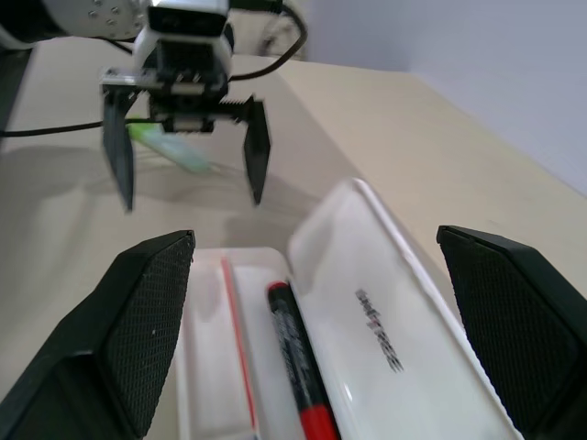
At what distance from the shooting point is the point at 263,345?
23.9 cm

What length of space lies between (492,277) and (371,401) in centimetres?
14.8

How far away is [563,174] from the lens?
586mm

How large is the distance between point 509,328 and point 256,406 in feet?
0.57

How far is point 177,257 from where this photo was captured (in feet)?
0.29

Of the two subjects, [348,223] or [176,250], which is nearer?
[176,250]

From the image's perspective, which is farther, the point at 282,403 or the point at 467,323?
the point at 282,403

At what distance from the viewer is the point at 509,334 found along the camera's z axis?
71 millimetres

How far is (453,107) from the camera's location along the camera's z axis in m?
0.72

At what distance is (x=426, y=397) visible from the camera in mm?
172

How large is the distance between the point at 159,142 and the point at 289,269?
201mm

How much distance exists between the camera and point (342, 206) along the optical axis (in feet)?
0.84

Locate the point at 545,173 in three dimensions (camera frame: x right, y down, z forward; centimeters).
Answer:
(39.5, -7.1, 55.0)

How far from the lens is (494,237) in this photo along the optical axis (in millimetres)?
84

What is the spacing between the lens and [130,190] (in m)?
0.21

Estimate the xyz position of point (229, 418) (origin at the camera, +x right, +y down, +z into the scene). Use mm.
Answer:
(-33, 112, 202)

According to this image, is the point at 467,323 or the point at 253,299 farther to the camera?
the point at 253,299

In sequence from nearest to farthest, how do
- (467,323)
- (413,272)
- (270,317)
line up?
(467,323), (413,272), (270,317)

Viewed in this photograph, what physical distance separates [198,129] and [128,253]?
0.20m

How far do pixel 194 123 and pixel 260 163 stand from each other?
5.7 centimetres

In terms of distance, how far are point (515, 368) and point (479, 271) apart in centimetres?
2.1

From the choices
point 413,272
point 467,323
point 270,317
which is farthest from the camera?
point 270,317

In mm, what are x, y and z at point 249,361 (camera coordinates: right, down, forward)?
(-25, 90, 229)
